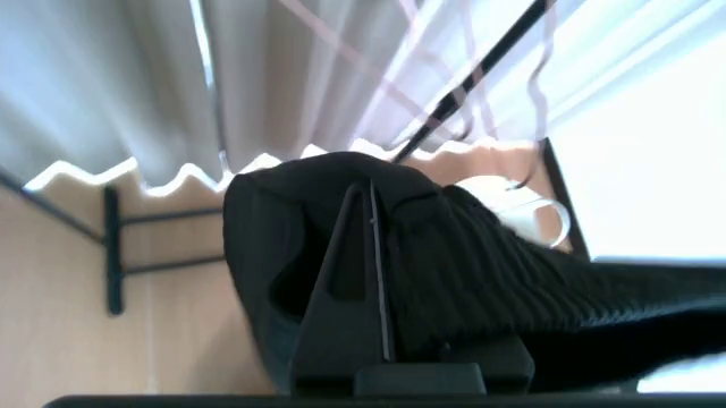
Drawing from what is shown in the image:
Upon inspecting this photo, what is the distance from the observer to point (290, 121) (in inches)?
44.97

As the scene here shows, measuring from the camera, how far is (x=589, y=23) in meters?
0.908

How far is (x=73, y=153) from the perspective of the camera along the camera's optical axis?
1007 mm

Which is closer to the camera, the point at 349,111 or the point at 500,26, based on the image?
the point at 500,26

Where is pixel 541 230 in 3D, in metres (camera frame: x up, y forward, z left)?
(-0.091, 1.247, -0.612)

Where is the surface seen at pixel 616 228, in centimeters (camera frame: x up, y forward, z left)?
(-9.8, 145.3, -101.1)

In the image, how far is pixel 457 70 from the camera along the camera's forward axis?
0.996 m

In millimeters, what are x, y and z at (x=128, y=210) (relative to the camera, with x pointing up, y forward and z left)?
(-22, 1199, 752)

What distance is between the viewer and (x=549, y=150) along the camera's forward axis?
1735mm

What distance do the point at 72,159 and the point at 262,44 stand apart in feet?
2.260

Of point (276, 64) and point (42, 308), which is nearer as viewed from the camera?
point (276, 64)

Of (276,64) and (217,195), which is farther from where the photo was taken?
(217,195)

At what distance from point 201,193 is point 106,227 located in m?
0.298

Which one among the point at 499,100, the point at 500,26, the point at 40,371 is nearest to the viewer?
the point at 500,26

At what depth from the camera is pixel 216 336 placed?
3.793 feet

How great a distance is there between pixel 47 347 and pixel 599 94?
195.4 cm

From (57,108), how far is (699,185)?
1.798 meters

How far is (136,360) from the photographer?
1.075m

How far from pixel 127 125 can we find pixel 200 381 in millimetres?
757

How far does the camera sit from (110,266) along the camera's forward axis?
1112 mm

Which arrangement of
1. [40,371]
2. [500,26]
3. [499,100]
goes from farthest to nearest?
[499,100]
[40,371]
[500,26]

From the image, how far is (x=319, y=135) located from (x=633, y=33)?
3.091 feet

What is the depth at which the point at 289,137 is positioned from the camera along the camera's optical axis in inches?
48.69
